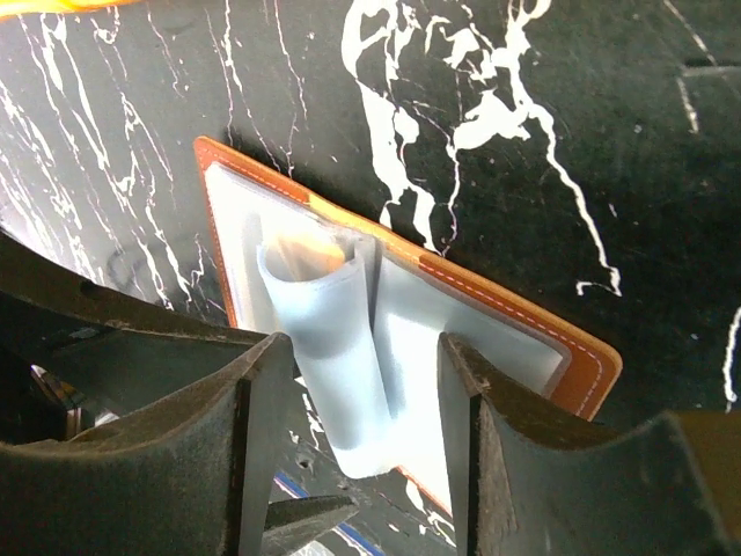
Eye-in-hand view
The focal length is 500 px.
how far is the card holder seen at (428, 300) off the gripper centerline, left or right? It comes to 2.0 centimetres to the right.
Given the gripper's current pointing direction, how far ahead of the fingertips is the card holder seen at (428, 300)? 0.7 centimetres ahead.
